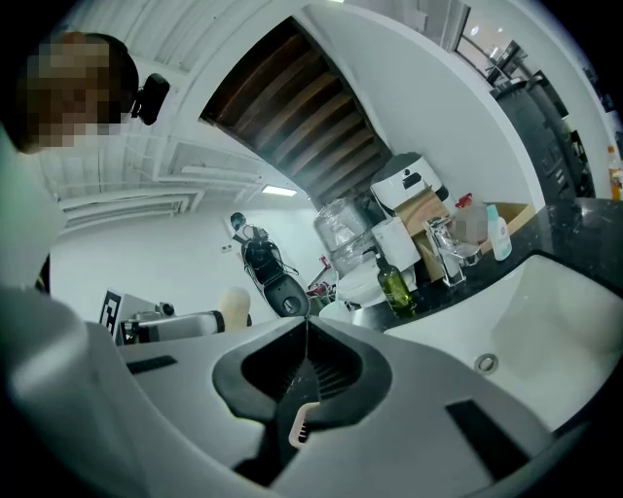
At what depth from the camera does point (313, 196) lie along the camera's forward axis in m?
2.311

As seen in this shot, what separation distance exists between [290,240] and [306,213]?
5.060ft

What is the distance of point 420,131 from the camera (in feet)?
2.758

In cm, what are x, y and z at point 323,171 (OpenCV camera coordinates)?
(18.2, -103.1, 193.0)

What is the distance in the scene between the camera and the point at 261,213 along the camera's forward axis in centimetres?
311.2

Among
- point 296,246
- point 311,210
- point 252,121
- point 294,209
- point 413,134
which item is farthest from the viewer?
point 311,210

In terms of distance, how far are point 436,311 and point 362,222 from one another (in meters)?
1.180

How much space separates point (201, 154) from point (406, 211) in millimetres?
2353

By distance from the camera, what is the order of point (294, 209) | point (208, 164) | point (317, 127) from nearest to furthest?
point (317, 127)
point (208, 164)
point (294, 209)

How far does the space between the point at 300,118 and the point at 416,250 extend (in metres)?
1.716

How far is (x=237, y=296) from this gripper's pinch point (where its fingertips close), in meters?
0.075

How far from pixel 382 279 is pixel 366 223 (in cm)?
112.6

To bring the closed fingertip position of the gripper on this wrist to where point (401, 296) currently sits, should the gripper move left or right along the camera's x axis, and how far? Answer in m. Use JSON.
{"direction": "right", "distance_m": 0.227}

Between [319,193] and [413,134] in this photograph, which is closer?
[413,134]

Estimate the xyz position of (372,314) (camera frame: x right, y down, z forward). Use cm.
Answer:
(18.3, 20.6, 39.5)

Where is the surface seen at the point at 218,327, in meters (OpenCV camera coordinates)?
(-0.077, 0.069, 0.102)

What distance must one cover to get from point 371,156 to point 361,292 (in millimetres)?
1830

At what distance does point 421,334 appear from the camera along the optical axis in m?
0.247

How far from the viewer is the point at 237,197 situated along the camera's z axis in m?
2.562

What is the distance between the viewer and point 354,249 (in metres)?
1.376

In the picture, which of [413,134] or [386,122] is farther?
[386,122]

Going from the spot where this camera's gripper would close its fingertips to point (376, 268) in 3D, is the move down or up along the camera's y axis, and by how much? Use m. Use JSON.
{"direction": "down", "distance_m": 0.112}

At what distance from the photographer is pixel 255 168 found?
2.414m

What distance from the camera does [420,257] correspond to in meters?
0.858

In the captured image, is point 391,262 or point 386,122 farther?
point 386,122

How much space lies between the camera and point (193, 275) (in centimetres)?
157.5

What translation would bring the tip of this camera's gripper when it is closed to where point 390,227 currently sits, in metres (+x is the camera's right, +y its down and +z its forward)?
(0.528, -0.171, 0.779)
